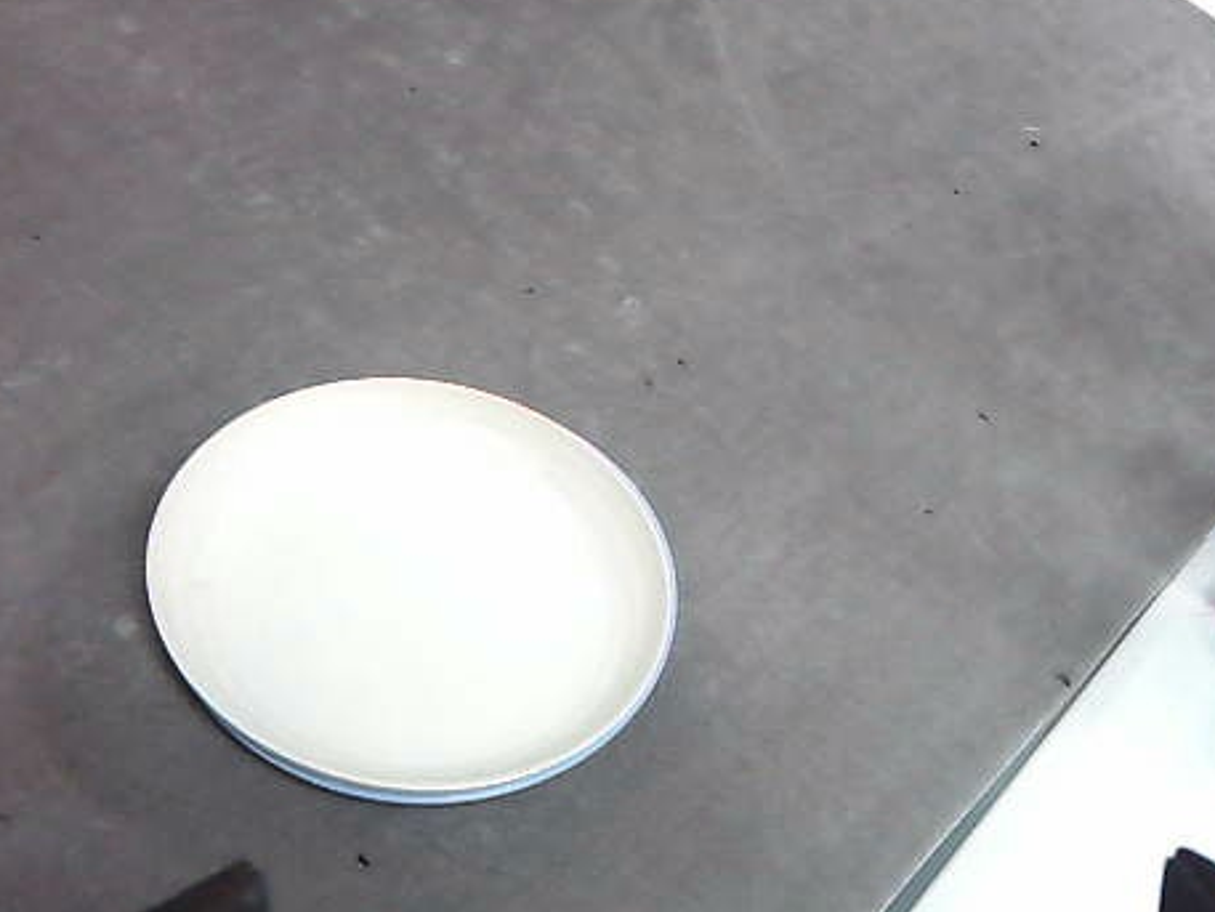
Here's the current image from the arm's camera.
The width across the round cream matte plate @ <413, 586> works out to 20.9 centimetres.
